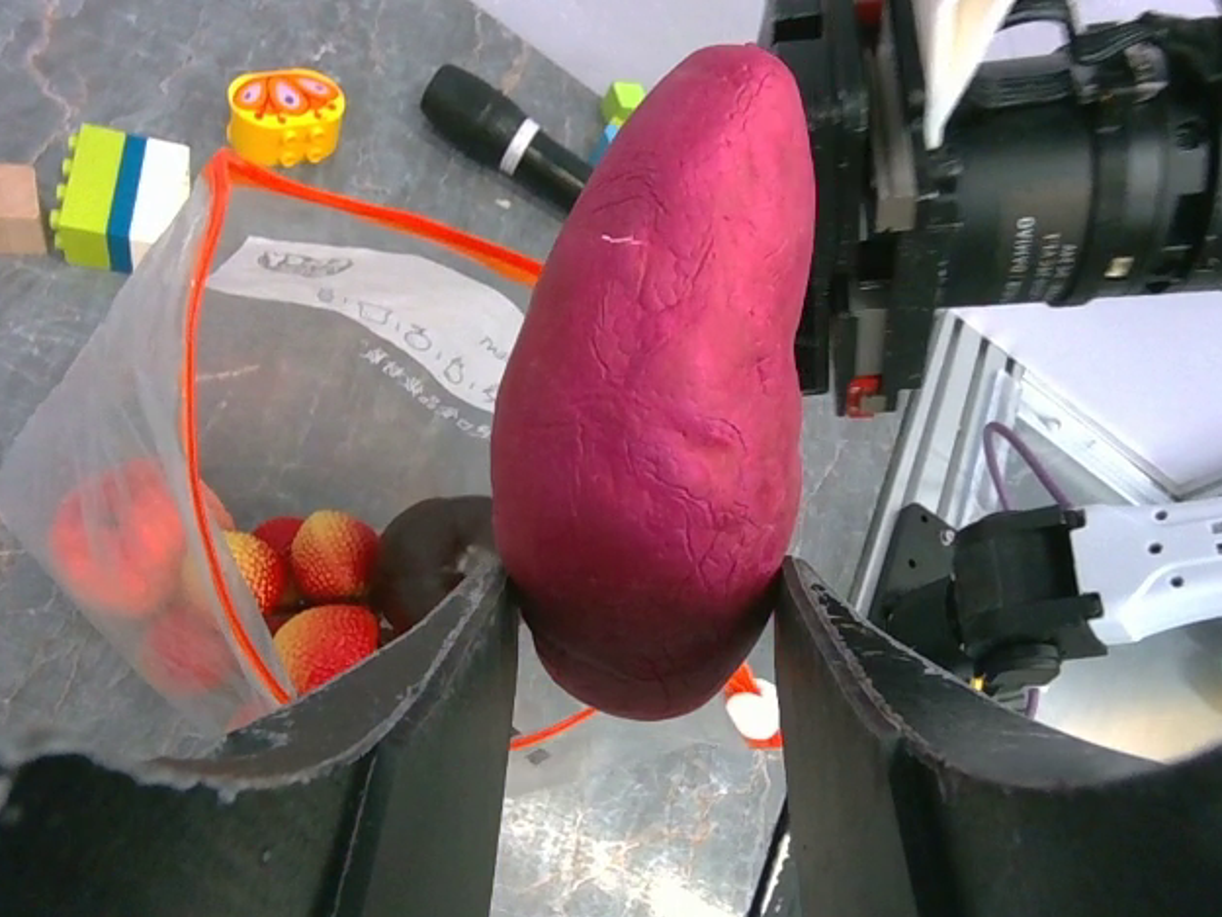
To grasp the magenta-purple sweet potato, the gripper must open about 1.7 inches.
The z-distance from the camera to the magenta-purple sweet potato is 4.5 inches.
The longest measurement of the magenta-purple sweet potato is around 3.9 inches.
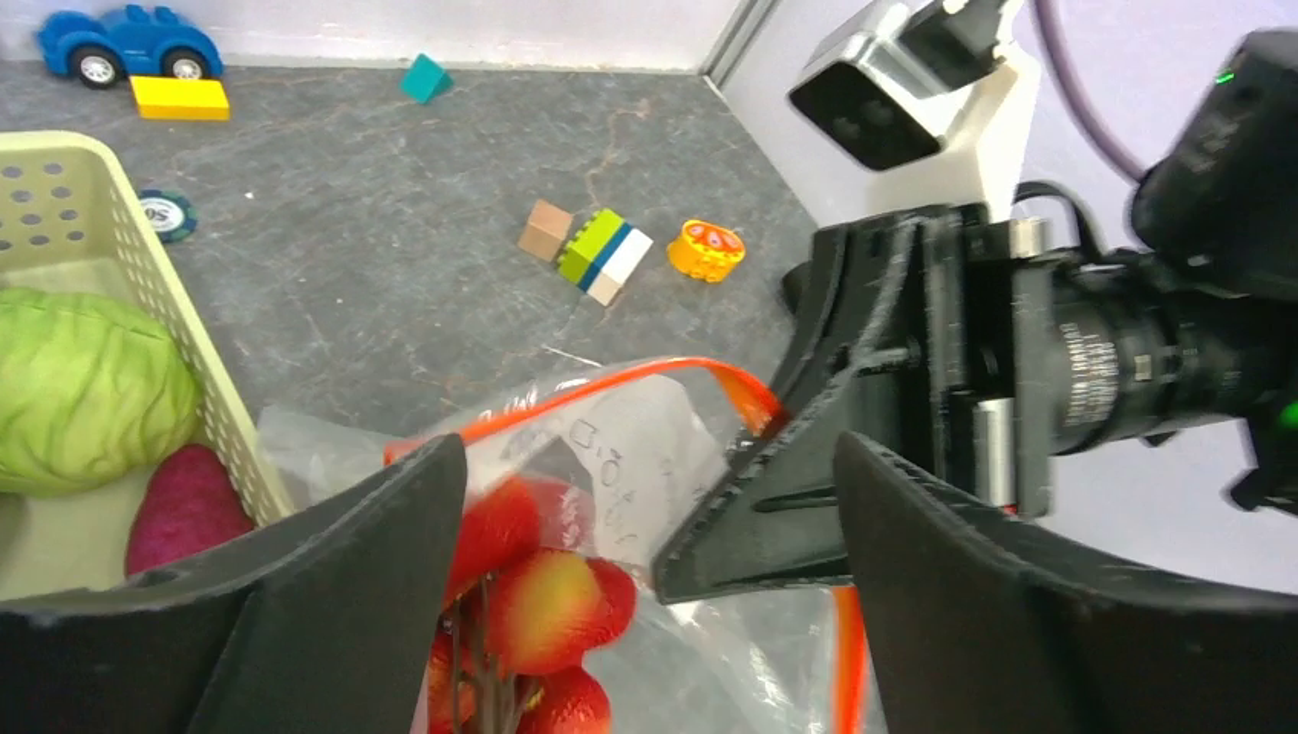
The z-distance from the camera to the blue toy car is 16.8 inches.
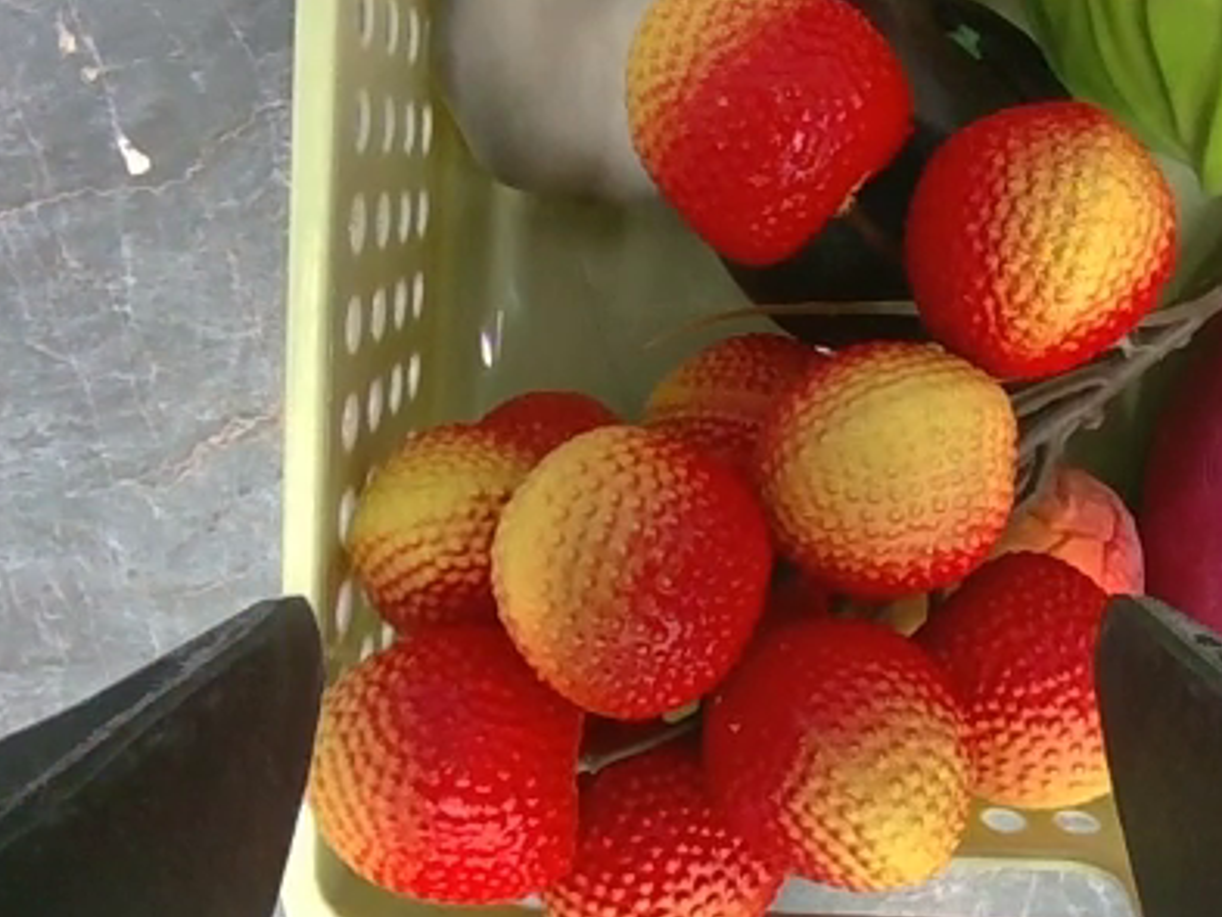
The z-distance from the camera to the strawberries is 6.6 inches.
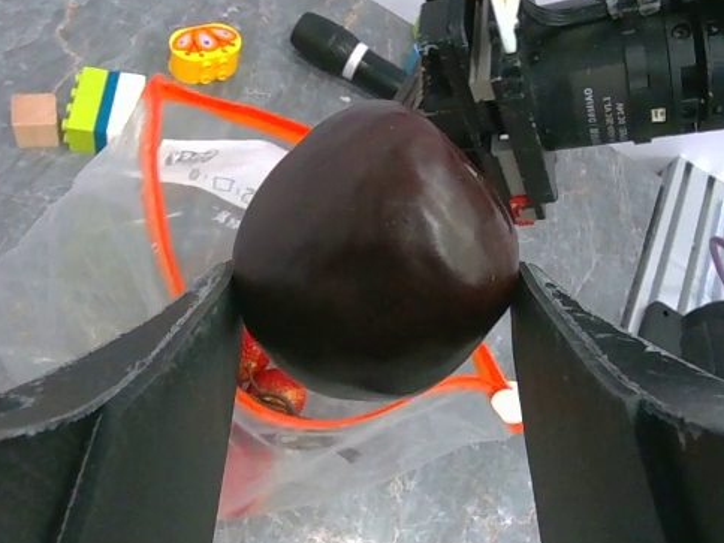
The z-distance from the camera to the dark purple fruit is 4.7 inches.
